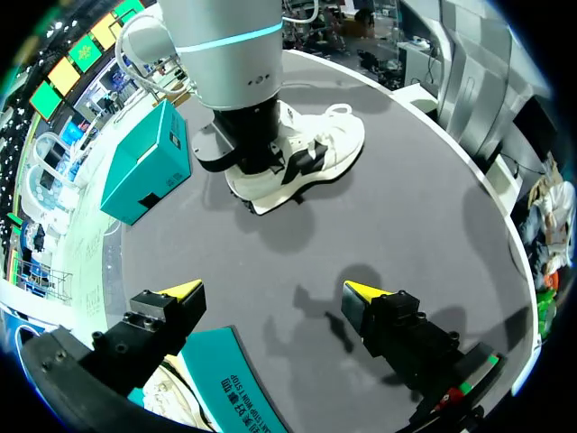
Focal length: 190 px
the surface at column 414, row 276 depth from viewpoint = 24.6 centimeters
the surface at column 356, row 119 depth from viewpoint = 32.3 centimeters
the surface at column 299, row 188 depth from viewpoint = 37.0 centimeters
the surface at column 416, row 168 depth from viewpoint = 31.4 centimeters
